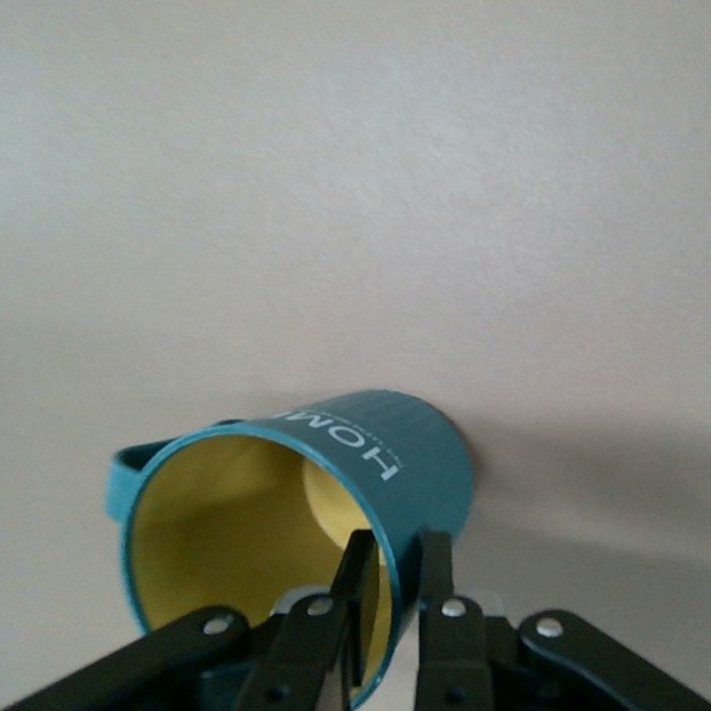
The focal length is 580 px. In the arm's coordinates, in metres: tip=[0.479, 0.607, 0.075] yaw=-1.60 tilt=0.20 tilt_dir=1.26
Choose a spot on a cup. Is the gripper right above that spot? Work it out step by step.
Cup: pixel (237, 511)
Going straight down, the gripper lands at: (402, 566)
Offset right in the image ≈ -0.072 m
Offset up in the image ≈ 0.000 m
Image right, in the arm's axes = (cos(yaw), sin(yaw)) = (cos(-1.60), sin(-1.60)) = (-0.029, -1.000)
Image up, in the arm's axes = (-sin(yaw), cos(yaw)) = (1.000, -0.029)
Move = offset right * image right + offset up * image up = -0.072 * (-0.029, -1.000) + 0.000 * (1.000, -0.029) = (0.002, 0.072) m
Goal = tip + move = (0.479, 0.607) + (0.002, 0.072) = (0.481, 0.679) m
Distance to move = sqrt(0.002^2 + 0.072^2) = 0.072 m
Lined up (within 0.02 m)? 0.072 >= 0.02, so no
